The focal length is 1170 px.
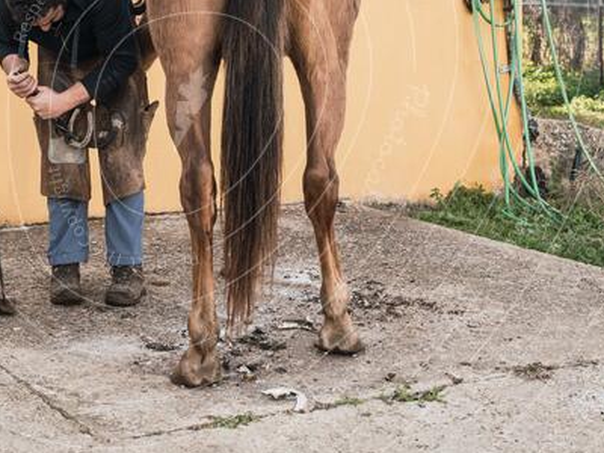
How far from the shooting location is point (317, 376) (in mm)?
3734

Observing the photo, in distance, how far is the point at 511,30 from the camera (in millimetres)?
6630

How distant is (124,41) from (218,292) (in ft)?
3.55

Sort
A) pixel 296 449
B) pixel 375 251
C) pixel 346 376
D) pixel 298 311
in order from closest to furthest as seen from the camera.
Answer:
pixel 296 449 → pixel 346 376 → pixel 298 311 → pixel 375 251

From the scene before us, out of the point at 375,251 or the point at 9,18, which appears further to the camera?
the point at 375,251

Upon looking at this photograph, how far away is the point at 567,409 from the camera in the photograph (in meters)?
3.50

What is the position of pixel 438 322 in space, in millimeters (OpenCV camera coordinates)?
(500, 351, 4410)

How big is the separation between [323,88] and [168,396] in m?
1.07

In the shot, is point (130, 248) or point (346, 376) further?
point (130, 248)

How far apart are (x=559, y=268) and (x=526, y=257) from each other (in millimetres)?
231

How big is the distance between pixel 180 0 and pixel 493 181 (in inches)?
143

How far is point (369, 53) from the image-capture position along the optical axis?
6.43 meters

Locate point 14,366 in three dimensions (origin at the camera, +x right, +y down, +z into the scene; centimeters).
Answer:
(-93, 46, 376)

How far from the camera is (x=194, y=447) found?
309cm

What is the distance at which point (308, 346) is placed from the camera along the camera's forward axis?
13.3 ft

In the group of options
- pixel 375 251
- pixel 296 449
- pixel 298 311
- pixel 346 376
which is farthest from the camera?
pixel 375 251

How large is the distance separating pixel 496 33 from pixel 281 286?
251cm

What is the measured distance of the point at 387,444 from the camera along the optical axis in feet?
10.4

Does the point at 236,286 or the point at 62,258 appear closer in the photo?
the point at 236,286

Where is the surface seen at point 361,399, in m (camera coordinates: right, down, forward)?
(0.17, 0.51, 3.51)

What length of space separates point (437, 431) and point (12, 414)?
3.90 feet

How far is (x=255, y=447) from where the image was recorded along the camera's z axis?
311 centimetres

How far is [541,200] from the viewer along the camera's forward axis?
6.36 metres
